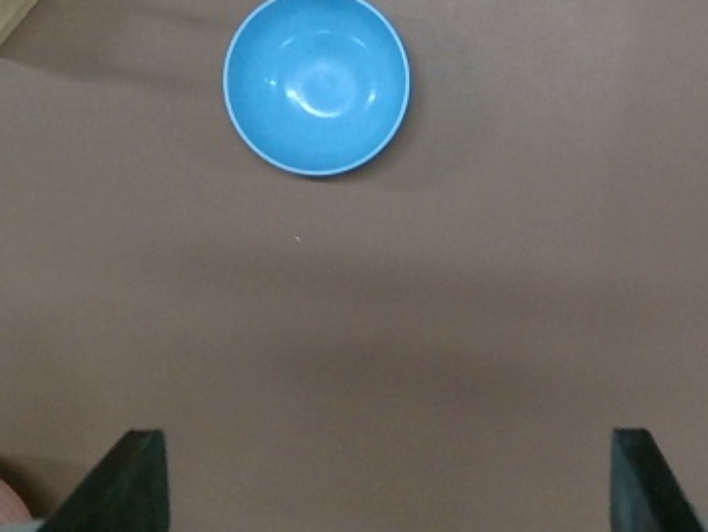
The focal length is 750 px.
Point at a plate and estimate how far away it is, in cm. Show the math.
Pixel: (319, 72)
Edge pixels: (225, 100), (408, 63)
Size in the image = sqrt((408 - 225)^2 + (100 - 63)^2) = 187 px
Real size ≈ 13.5 cm
Depth = focal length * real size / size in the image = 750 * 13.5 / 187 = 54.1 cm
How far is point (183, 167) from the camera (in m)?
0.594
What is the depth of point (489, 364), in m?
0.599
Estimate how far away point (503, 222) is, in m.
0.592
